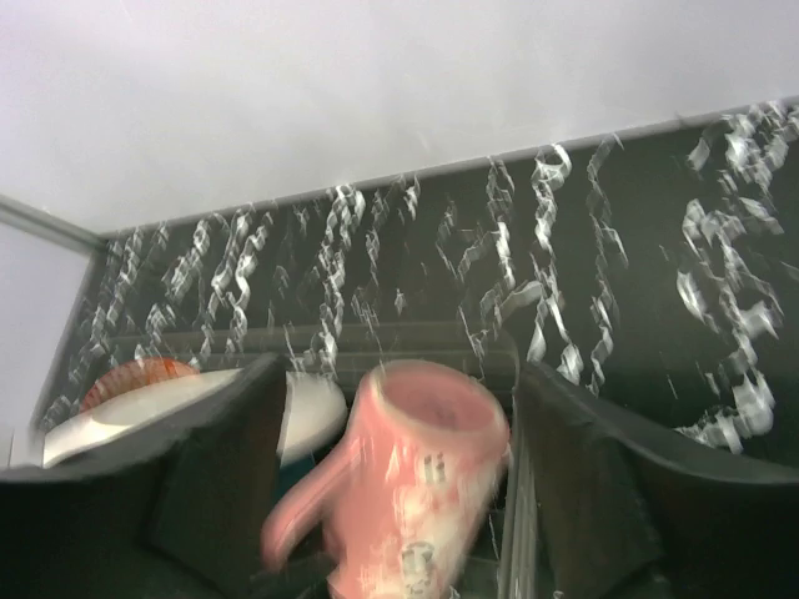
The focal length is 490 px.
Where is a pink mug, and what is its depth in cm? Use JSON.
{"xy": [401, 493], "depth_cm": 23.3}
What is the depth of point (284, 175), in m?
0.530
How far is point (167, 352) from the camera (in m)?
0.585
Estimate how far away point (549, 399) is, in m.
0.116
